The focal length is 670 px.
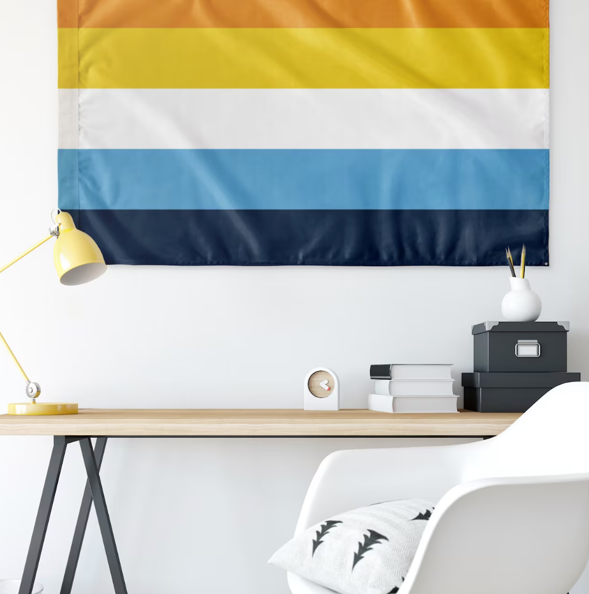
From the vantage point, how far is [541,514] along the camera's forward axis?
3.54 ft

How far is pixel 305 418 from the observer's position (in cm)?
153

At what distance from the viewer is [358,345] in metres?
1.98

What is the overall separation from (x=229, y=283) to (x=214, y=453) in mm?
504

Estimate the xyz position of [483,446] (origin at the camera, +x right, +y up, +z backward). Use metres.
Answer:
(0.42, -0.33, -1.49)

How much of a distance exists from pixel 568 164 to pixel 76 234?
4.68 feet

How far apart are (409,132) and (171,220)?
75 centimetres

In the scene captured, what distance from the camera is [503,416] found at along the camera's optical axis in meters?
1.57

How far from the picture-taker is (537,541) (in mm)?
1082

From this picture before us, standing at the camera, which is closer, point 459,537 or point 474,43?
point 459,537

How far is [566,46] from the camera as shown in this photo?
199cm

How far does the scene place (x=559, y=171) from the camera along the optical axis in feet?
6.51

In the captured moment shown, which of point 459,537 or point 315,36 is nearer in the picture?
point 459,537

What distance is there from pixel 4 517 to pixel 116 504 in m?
0.33

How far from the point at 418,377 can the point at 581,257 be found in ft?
2.22

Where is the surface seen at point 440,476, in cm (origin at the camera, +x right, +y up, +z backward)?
(32, -39, -146)

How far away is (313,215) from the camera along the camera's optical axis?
6.47 ft

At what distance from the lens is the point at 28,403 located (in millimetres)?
1681

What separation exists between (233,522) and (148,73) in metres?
1.35

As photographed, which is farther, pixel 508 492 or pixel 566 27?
pixel 566 27

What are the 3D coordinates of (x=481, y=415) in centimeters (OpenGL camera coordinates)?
(45, -28, -159)
